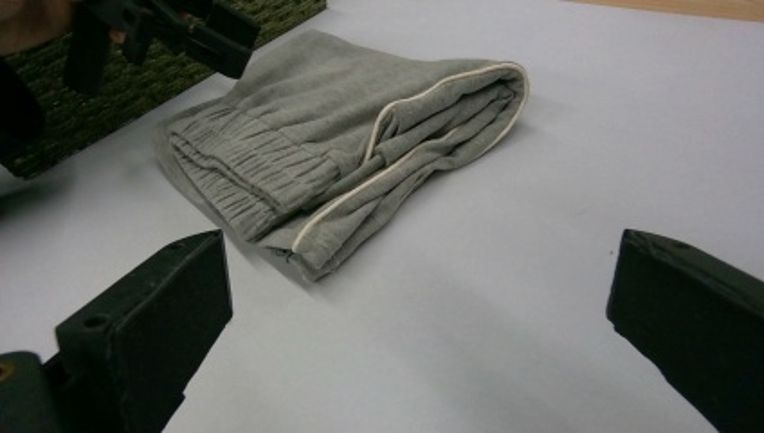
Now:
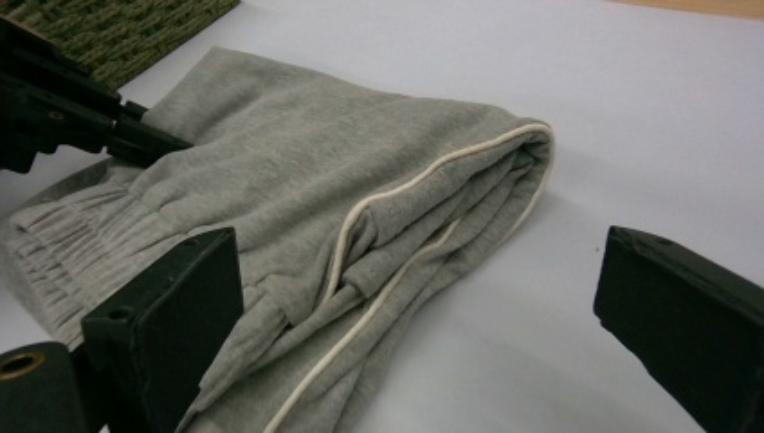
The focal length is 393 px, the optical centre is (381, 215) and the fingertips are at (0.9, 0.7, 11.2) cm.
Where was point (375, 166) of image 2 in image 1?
[404, 93]
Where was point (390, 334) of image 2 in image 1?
[401, 186]
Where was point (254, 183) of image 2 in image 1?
[324, 103]
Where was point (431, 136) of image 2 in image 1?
[443, 75]
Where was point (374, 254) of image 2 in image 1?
[395, 137]
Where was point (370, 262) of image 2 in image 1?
[392, 140]
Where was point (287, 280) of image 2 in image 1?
[342, 152]
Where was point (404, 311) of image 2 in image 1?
[412, 174]
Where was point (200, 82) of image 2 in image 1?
[294, 49]
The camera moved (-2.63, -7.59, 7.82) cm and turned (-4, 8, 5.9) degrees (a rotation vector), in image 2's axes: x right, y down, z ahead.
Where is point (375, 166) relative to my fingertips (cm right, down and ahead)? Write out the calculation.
In image 1: (404, 93)
Lens distortion: small
Corrected for the turn = (404, 93) rotated by (4, -8, -5.9) degrees = (334, 63)
Parallax in y = 63 - 166 = -103 px
Pixels from centre = 63 - 215 = -152 px
Depth = (focal length * move down - pixels from centre * move ahead) / parallax = (393 * (-7.59) - (-152) * 7.82) / (-103) = (-2982.87 - (-1188.64)) / (-103) = -1794.23 / (-103) = 17.4 cm
Right of the camera = (x - centre x) * depth / focal length = (375 - 381) * 17.4 / 393 = -0.3 cm
Down from the camera = (y - centre y) * depth / focal length = (166 - 215) * 17.4 / 393 = -2.2 cm
Offset = (right, down, depth) - fingertips = (-0.3, -2.2, 17.4) - (0.9, 0.7, 11.2) = (-1.2, -2.9, 6.2) cm
Would closing now pinch that exact spot? no
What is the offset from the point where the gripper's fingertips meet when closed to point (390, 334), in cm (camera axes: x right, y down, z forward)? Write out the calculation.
In image 1: (401, 186)
Lens distortion: small
Corrected for the turn = (401, 186) rotated by (4, -8, -5.9) degrees = (341, 159)
Parallax in y = 159 - 334 = -175 px
Pixels from centre = 159 - 215 = -56 px
Depth = (focal length * move down - pixels from centre * move ahead) / parallax = (393 * (-7.59) - (-56) * 7.82) / (-175) = (-2982.87 - (-437.92)) / (-175) = -2544.95 / (-175) = 14.5 cm
Right of the camera = (x - centre x) * depth / focal length = (390 - 381) * 14.5 / 393 = 0.3 cm
Down from the camera = (y - centre y) * depth / focal length = (334 - 215) * 14.5 / 393 = 4.4 cm
Offset = (right, down, depth) - fingertips = (0.3, 4.4, 14.5) - (0.9, 0.7, 11.2) = (-0.6, 3.7, 3.3) cm
Would closing now pinch that exact spot? no
